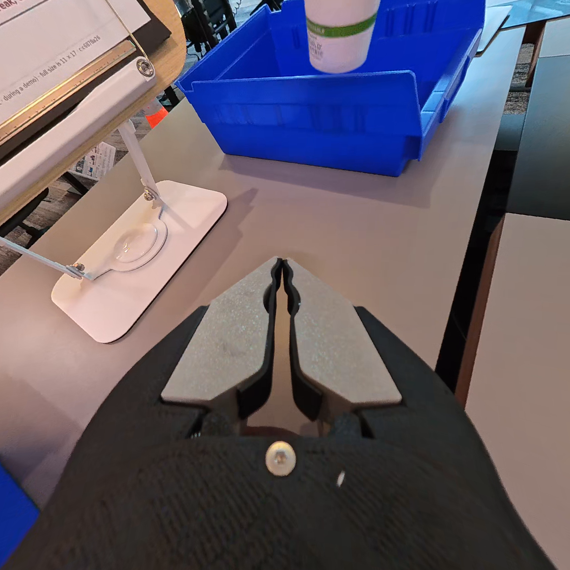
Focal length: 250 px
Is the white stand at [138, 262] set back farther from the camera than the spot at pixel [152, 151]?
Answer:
No.
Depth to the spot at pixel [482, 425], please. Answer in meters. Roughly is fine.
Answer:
~0.15m.
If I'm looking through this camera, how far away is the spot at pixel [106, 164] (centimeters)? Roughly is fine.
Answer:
~192cm.
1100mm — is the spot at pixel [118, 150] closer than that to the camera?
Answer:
No.
